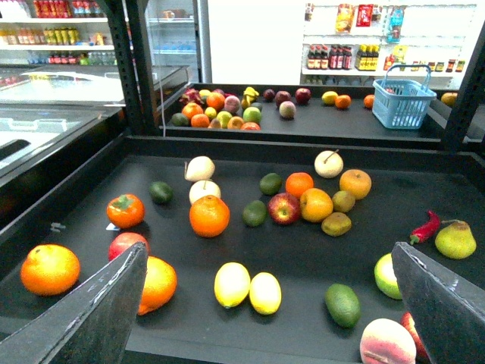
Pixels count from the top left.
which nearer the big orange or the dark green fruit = The dark green fruit.
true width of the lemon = 2.4 in.
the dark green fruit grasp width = 2.2 in.
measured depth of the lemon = 21.4 in.
